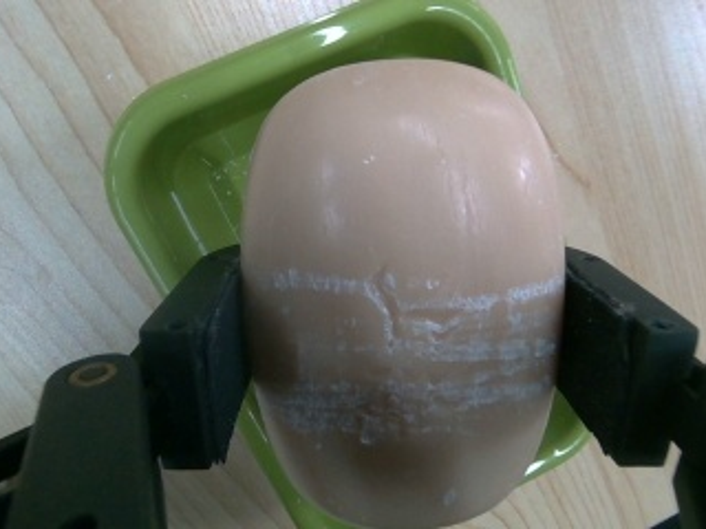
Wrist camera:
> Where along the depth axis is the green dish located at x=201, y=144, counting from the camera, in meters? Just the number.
0.123
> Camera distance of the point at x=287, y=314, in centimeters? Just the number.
7.9
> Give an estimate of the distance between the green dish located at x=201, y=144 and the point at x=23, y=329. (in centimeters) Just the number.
7.4
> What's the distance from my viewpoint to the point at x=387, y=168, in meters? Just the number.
0.070
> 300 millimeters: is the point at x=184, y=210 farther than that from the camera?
no
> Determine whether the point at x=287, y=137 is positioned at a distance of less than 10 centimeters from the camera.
yes
